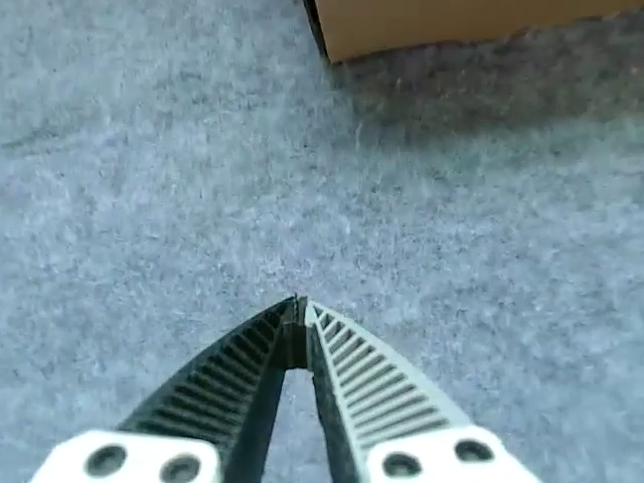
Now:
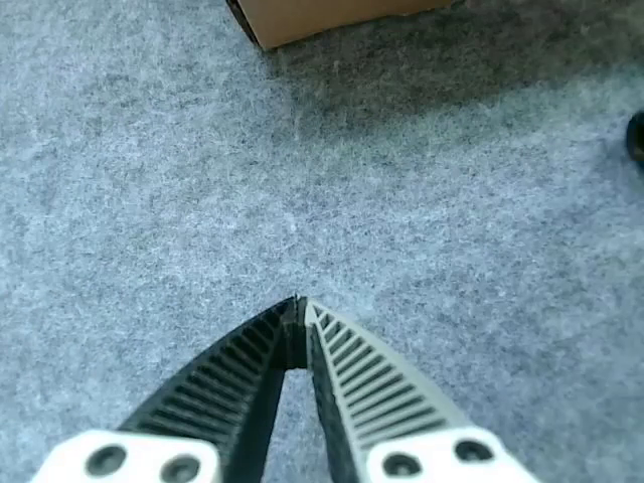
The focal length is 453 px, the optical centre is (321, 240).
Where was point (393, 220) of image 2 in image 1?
[442, 231]
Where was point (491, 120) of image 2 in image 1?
[540, 146]
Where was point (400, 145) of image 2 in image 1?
[453, 162]
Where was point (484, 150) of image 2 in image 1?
[531, 173]
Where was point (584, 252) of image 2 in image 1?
[618, 275]
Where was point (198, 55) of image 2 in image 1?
[268, 61]
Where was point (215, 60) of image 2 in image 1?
[284, 68]
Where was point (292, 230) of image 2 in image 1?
[346, 232]
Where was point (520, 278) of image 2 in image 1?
[556, 294]
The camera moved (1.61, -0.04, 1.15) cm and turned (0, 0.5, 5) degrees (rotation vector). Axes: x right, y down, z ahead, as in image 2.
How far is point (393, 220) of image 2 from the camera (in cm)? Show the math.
Same point in image 1: (442, 231)
Lens distortion: small
Without the rotation = (442, 231) rotated by (0, -0.5, -5) degrees = (437, 221)
Disparity in x = 437 − 393 = 44 px
Pixels from centre = 437 − 321 = 116 px
Depth = (focal length × move right − pixels from centre × move ahead) ÷ disparity = (453 × 1.61 − 116 × 1.15) ÷ 44 = (729.33 − 133.4) ÷ 44 = 595.93 ÷ 44 = 13.5 cm
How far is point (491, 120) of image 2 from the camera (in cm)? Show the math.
Same point in image 1: (540, 146)
Lens distortion: small
Without the rotation = (540, 146) rotated by (0, -0.5, -5) degrees = (526, 128)
Disparity in x = 526 − 491 = 35 px
Pixels from centre = 526 − 321 = 205 px
Depth = (focal length × move right − pixels from centre × move ahead) ÷ disparity = (453 × 1.61 − 205 × 1.15) ÷ 35 = (729.33 − 235.75) ÷ 35 = 493.58 ÷ 35 = 14.1 cm
